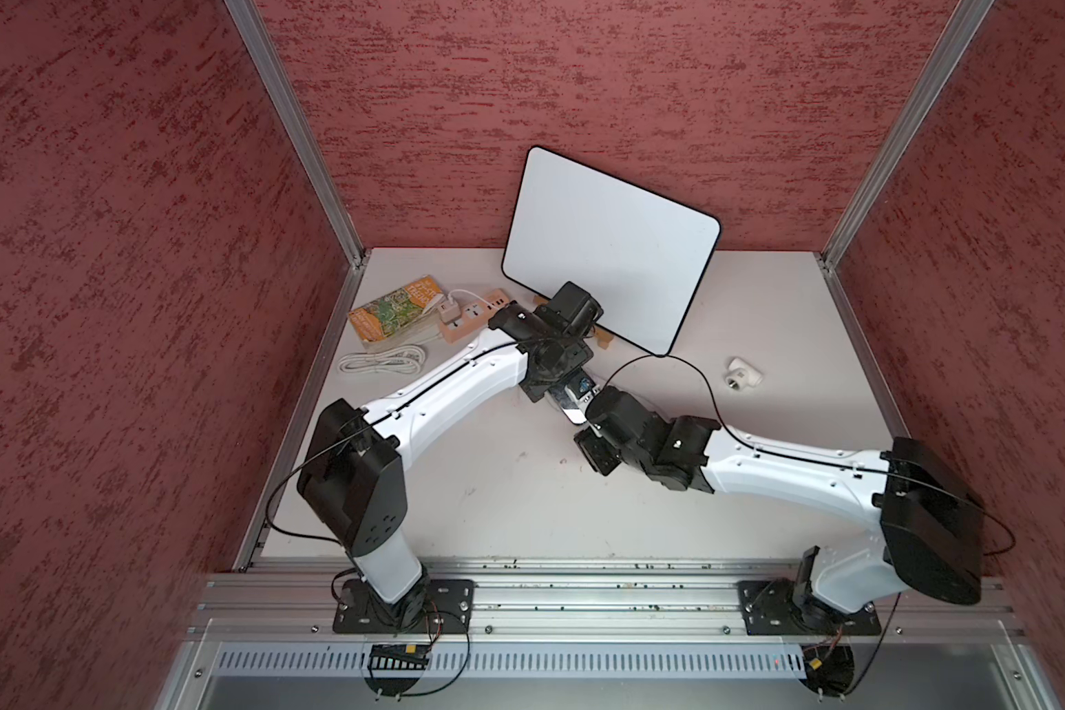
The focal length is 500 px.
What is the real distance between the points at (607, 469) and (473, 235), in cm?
71.0
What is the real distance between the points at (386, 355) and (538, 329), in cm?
54.4
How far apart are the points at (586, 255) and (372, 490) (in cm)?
60.5
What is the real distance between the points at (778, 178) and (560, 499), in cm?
81.3
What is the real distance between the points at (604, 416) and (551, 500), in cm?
32.4
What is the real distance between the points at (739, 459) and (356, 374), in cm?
77.3
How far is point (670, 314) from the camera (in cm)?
93.9
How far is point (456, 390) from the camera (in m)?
0.509
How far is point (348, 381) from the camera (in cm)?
100.1
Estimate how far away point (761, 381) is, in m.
0.992
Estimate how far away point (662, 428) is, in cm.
63.8
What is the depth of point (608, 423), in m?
0.621
